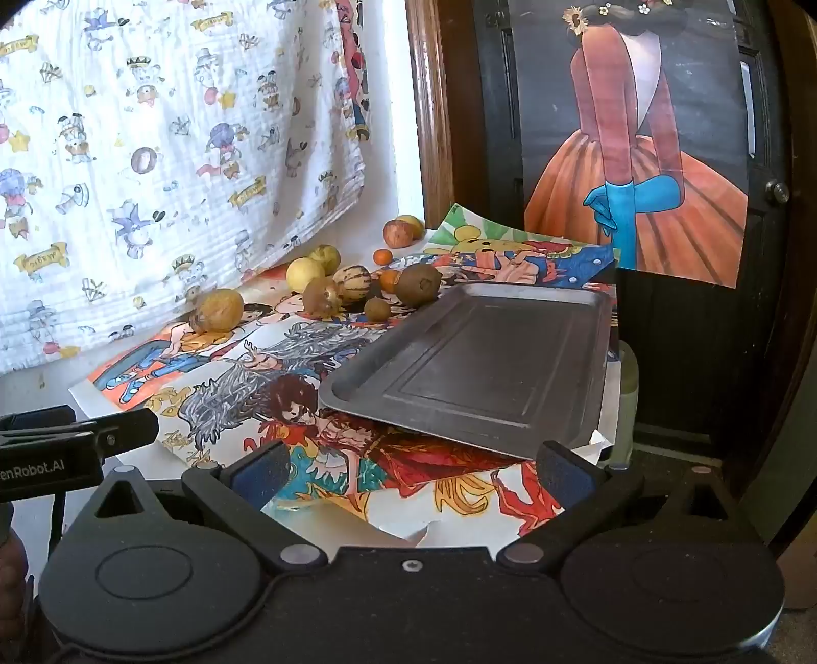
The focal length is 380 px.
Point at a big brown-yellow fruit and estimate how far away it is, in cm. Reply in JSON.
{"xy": [221, 310], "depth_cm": 41.5}
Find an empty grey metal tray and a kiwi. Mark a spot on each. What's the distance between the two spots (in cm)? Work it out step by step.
Empty grey metal tray: at (485, 358), depth ~ 33.6 cm
Kiwi: at (417, 285), depth ~ 43.4 cm
Difference in the image plane ~ 10.1 cm
Depth difference = 43.4 - 33.6 = 9.8 cm
Distance = sqrt(difference in the image plane**2 + depth difference**2) = sqrt(10.1**2 + 9.8**2) = 14.1 cm
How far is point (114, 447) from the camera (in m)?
0.128
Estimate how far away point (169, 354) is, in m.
0.382
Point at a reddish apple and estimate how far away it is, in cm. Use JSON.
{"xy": [399, 233], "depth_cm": 74.6}
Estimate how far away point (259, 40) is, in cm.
39.7
